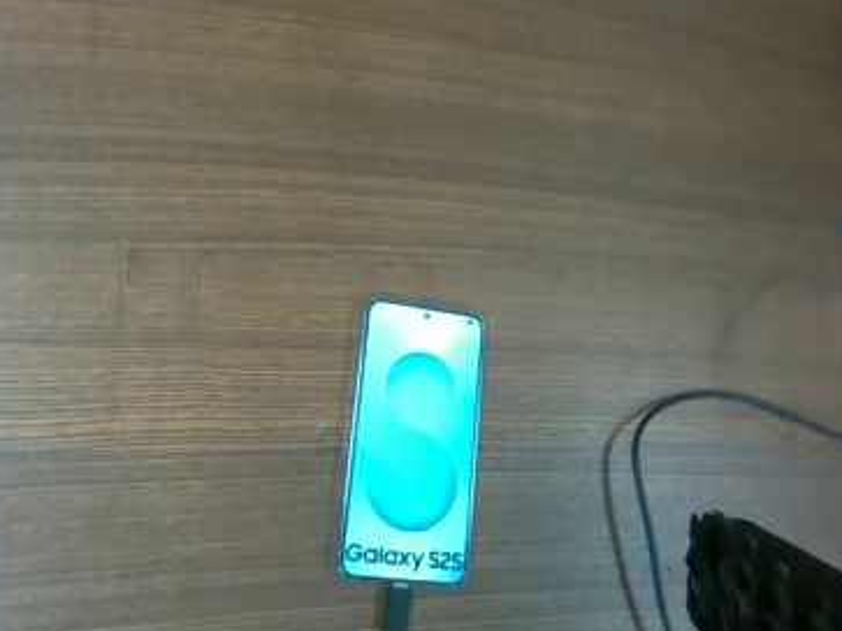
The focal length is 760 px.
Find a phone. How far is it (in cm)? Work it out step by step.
Location: (416, 407)
Edges: (403, 581), (424, 308)
Size in the image = √((424 - 403)² + (581 - 308)²) = 274 px
Physical size ≈ 14.4 cm
Depth = focal length · physical size / size in the image = 760 · 14.4 / 274 = 39.9 cm
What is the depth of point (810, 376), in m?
0.499
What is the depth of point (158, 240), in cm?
39.5
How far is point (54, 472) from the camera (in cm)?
35.7
